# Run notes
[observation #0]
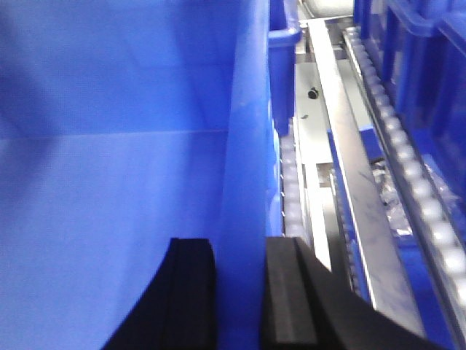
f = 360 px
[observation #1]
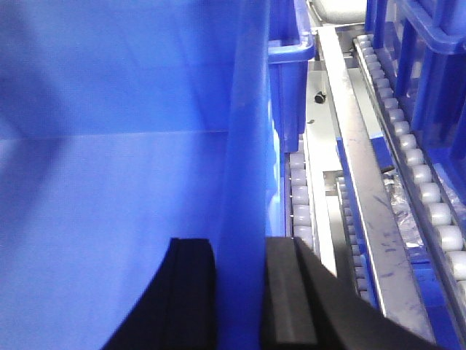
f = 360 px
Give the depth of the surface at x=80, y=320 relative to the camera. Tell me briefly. 27.2 cm or so.
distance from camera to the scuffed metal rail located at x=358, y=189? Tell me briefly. Looks like 45.2 cm.
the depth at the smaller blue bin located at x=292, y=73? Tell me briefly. Looks like 37.4 cm.
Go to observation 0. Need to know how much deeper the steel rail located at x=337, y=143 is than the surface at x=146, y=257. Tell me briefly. Estimated 22.9 cm.
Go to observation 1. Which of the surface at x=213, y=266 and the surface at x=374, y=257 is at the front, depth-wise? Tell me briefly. the surface at x=213, y=266
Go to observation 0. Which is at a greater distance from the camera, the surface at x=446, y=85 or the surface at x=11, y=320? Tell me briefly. Farther: the surface at x=446, y=85
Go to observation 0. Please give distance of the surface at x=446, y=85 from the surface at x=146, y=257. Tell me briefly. About 41.0 cm, straight-line.
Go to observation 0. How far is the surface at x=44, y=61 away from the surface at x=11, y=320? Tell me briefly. About 20.4 cm, straight-line.
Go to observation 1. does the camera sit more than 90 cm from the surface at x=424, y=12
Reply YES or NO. NO
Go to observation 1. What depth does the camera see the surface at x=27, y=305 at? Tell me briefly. 28.2 cm, roughly.
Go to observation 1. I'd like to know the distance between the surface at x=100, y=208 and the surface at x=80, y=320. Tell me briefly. Approximately 8.8 cm.
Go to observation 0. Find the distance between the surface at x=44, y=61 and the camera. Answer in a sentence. It's 29.6 cm away.
